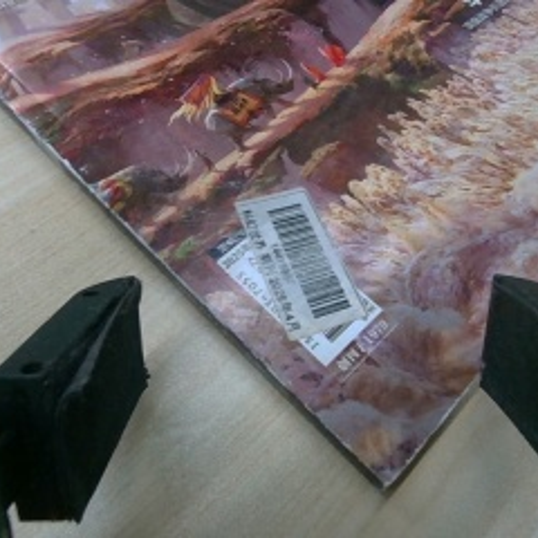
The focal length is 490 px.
What should the robot do to move the cover located at (350, 153) to where the white barcode sticker located at (317, 303) is? Give the distances along the camera's left/right, up/down and forward/back.
a: left by 1 cm, up by 4 cm, back by 2 cm b: left by 1 cm, down by 4 cm, back by 2 cm
-> b
Please say whether the white barcode sticker is too wide for gripper fingers that open to 0.9 cm.
a: No b: Yes
-> b
